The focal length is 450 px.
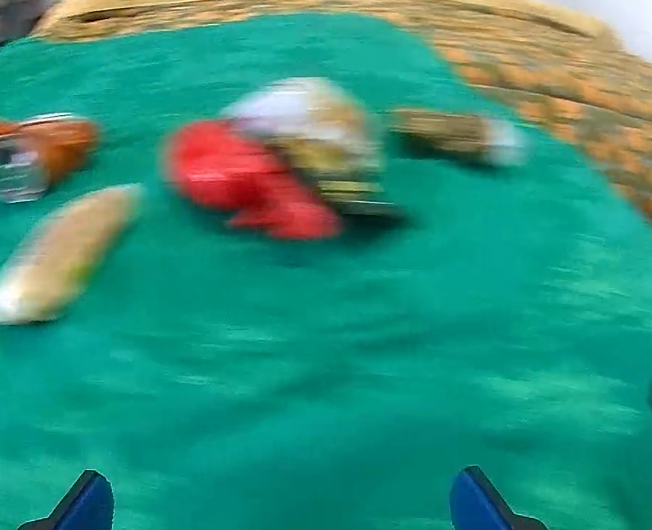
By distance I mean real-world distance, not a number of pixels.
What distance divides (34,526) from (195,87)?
1.332 feet

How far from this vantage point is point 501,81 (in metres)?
0.54

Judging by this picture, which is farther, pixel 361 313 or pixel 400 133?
pixel 400 133

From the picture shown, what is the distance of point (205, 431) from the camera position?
0.14 meters

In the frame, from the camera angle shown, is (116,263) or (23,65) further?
(23,65)

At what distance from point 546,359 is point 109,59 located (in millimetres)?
591

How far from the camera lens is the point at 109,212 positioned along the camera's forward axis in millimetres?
203

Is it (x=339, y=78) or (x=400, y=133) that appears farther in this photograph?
(x=339, y=78)

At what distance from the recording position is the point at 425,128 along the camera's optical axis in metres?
0.30

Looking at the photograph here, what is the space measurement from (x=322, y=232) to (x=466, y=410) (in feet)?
0.33

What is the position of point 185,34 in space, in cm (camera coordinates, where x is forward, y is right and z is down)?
(56.5, -19.1, -34.9)

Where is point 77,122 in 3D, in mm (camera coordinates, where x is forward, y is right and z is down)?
(265, -167, -109)

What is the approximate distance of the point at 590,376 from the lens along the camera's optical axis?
16.6 cm

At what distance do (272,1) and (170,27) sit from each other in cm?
26.0

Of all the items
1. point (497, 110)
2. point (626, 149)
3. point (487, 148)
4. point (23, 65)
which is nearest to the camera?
point (487, 148)

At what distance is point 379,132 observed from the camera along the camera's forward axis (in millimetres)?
328

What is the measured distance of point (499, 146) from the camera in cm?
28.9

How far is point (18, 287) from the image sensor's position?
16.0 cm

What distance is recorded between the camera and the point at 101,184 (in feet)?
0.85

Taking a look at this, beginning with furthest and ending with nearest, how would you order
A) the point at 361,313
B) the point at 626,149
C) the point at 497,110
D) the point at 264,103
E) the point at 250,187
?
the point at 626,149 > the point at 497,110 > the point at 264,103 > the point at 250,187 > the point at 361,313

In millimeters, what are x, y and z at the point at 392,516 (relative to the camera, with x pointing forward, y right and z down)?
(119, 22, 75)

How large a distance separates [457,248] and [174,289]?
0.463ft

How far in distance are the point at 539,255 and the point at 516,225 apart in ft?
0.09
